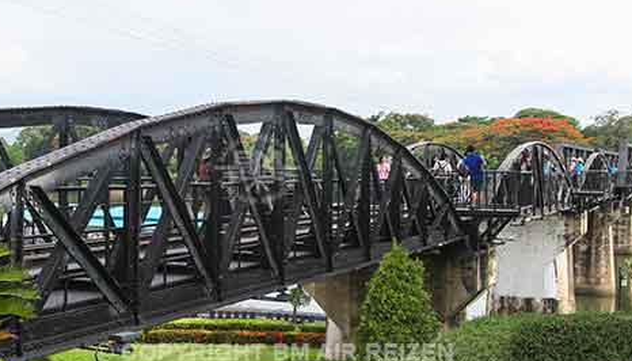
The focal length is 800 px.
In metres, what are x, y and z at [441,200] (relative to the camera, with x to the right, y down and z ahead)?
(3.10, 0.49, 20.01)

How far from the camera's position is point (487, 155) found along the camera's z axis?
75.3 meters

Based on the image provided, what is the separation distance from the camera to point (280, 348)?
38.6 meters

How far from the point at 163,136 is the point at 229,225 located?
1.93m

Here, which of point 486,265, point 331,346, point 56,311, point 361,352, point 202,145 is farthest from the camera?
point 331,346

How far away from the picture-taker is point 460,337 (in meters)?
11.9

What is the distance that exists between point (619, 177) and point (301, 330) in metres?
21.6

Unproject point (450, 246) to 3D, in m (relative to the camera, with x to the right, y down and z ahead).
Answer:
(3.90, 1.91, 23.46)

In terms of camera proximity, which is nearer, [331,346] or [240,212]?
[240,212]

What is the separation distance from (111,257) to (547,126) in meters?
71.4

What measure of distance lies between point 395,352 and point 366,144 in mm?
4595

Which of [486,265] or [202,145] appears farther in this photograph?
[486,265]

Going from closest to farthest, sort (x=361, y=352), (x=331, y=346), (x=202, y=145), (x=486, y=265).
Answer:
(x=202, y=145), (x=361, y=352), (x=486, y=265), (x=331, y=346)

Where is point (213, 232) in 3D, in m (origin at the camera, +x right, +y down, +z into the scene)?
(-1.37, 0.70, 10.56)

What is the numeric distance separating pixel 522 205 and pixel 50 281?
21.6 metres

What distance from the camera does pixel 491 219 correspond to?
23659 mm

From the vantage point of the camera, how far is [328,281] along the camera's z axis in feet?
73.8

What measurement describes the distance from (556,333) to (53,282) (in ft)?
27.3

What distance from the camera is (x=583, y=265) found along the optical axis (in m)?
54.2

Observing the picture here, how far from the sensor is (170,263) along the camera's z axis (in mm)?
11432

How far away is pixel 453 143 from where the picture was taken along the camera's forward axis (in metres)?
80.6

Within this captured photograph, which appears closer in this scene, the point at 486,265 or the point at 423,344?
the point at 423,344

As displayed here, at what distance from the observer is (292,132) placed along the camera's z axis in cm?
1240
